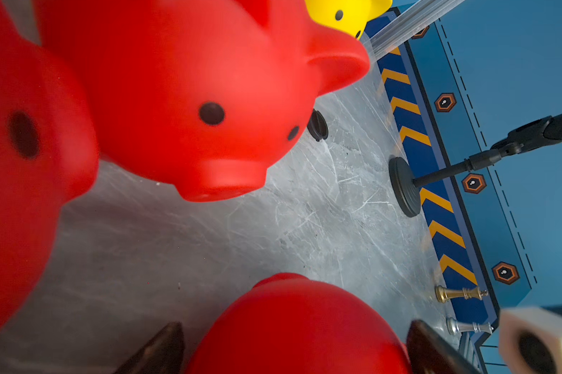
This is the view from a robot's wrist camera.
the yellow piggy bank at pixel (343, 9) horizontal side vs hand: right
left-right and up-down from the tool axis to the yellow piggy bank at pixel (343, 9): right: 41 mm, up: 133 mm
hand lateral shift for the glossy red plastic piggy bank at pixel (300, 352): right: 1 mm
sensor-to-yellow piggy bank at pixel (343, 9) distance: 209 mm
